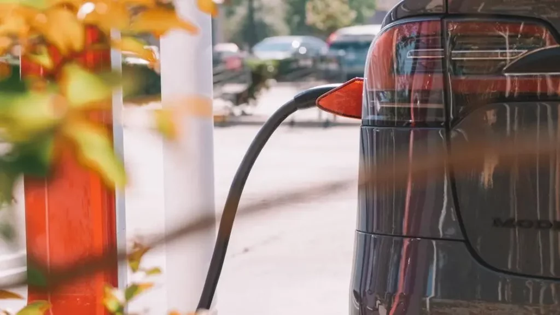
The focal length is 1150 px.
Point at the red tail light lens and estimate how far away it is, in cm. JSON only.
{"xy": [406, 76], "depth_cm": 254.7}
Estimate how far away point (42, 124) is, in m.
1.477
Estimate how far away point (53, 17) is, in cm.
159.0
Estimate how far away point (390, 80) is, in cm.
257.6
